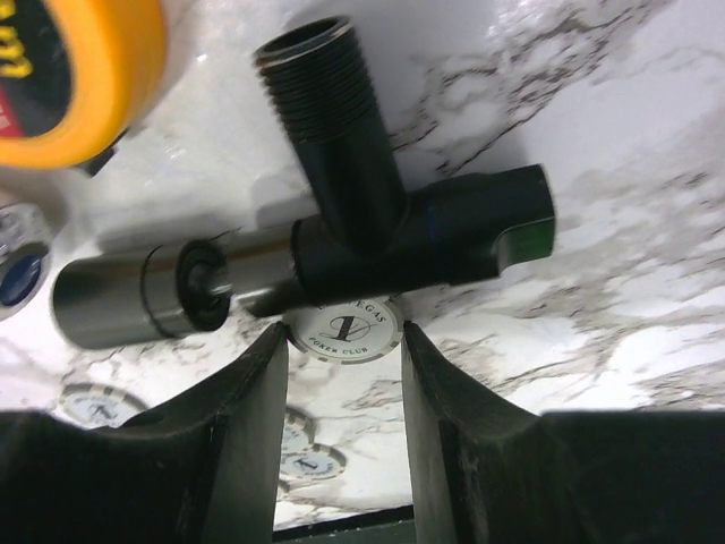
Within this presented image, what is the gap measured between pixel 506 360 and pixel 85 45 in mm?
150

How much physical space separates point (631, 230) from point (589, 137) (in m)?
0.033

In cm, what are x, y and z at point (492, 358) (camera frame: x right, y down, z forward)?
(4.6, 3.1, 16.2)

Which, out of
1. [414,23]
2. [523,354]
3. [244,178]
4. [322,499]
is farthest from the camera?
[322,499]

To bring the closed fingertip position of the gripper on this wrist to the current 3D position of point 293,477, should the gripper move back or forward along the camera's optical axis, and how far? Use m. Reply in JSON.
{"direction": "forward", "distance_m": 0.104}

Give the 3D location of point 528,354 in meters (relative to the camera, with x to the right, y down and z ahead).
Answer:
(0.058, 0.029, 0.159)

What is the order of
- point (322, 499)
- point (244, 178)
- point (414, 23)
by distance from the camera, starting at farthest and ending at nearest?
point (322, 499), point (244, 178), point (414, 23)

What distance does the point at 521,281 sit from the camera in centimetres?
13.4

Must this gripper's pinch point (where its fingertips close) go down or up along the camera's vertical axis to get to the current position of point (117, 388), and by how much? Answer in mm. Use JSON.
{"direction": "down", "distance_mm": 31}

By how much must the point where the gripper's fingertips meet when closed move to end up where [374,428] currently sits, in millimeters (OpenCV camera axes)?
(10, 52, 58)

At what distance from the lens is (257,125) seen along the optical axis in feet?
0.340

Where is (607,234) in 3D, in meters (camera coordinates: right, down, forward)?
(0.066, -0.011, 0.120)

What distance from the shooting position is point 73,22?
0.071 meters

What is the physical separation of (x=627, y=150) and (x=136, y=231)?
0.131m

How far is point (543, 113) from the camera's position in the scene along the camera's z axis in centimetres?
9.8

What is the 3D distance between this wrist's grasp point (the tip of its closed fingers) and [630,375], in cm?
10.8

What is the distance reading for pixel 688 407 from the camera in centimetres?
17.8

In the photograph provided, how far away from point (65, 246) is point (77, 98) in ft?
0.236

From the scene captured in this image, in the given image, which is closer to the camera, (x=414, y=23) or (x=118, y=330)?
(x=414, y=23)

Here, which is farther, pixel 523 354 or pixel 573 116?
pixel 523 354

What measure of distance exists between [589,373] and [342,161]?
0.132 meters

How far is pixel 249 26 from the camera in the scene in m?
0.089

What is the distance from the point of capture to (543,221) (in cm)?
9.1

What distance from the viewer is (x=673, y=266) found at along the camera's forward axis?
12.6 centimetres

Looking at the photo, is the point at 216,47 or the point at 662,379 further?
the point at 662,379

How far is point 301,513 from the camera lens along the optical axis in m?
0.300
